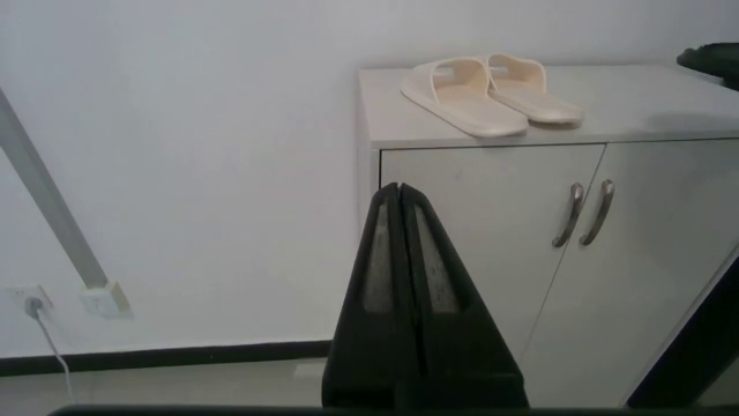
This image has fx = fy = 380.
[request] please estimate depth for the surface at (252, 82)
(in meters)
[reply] about 0.563 meters
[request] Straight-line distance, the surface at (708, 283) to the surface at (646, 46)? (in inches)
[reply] about 15.1 inches
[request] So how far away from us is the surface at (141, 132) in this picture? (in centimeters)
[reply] about 58.3 centimeters
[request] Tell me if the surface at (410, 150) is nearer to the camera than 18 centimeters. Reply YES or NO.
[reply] NO
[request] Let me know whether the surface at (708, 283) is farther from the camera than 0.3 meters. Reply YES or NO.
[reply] YES
